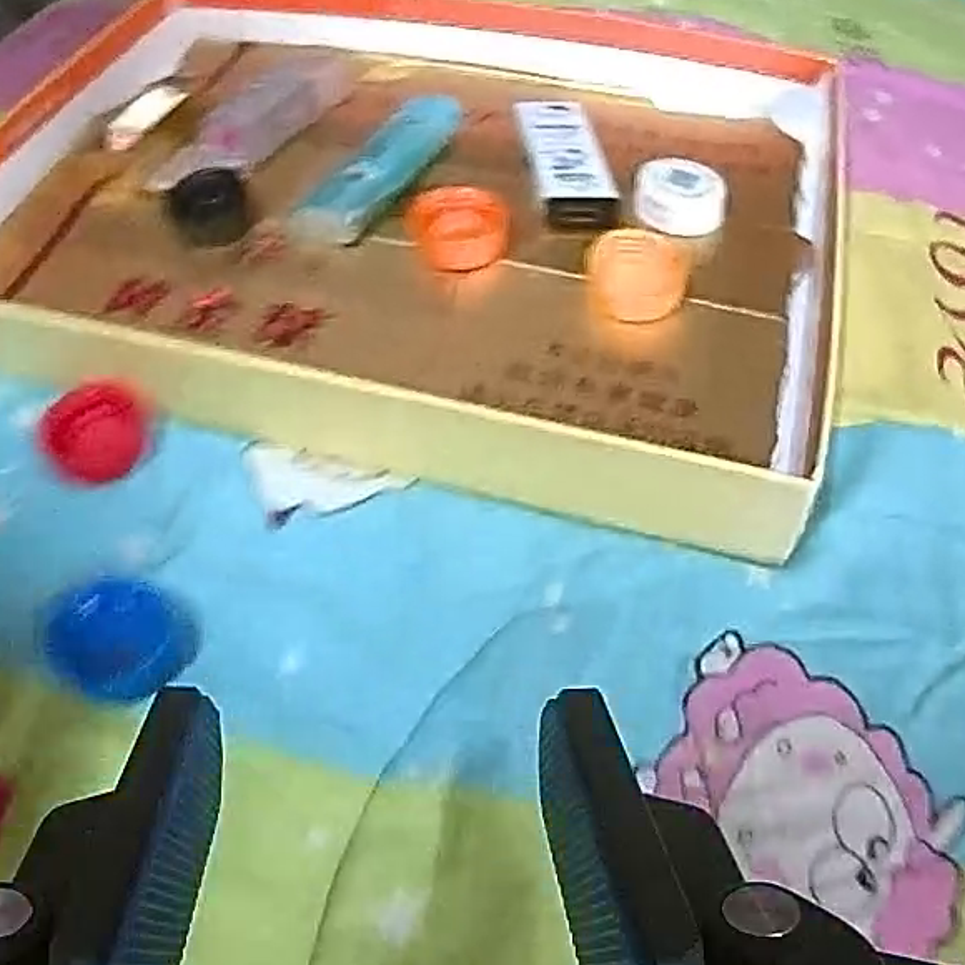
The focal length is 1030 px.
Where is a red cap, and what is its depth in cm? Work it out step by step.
Pixel: (95, 430)
Endpoints: (54, 468), (140, 398)
Size in the image = √((140 - 54)² + (468 - 398)²) = 111 px
Real size ≈ 3.2 cm
Distance = focal length · real size / size in the image = 1030 · 3.2 / 111 = 29.7 cm
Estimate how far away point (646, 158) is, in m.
0.363
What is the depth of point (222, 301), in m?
0.324
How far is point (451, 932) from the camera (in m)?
0.191
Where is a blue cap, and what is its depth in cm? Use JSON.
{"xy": [117, 634], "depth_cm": 23.9}
